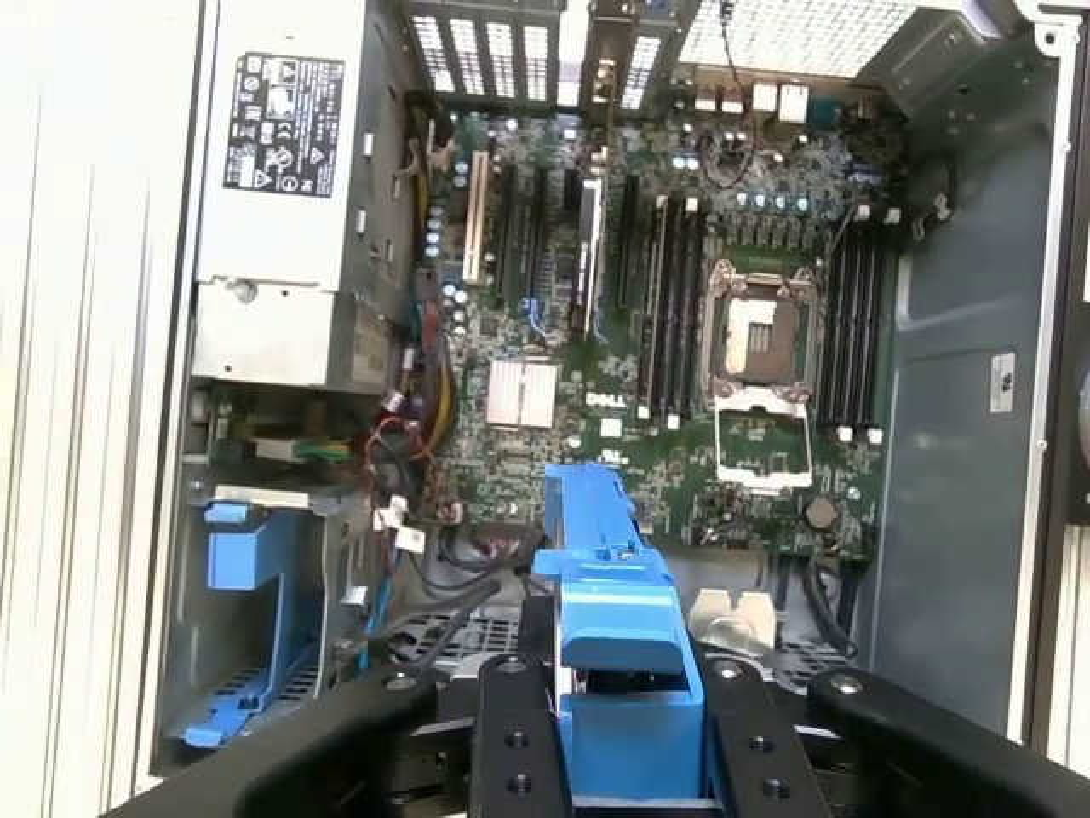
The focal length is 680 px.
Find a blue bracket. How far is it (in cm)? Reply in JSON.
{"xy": [634, 745], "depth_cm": 10.3}
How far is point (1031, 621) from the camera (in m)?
0.31
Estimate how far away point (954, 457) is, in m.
0.38
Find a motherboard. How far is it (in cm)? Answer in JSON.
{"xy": [668, 290], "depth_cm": 45.6}
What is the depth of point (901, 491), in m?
0.44
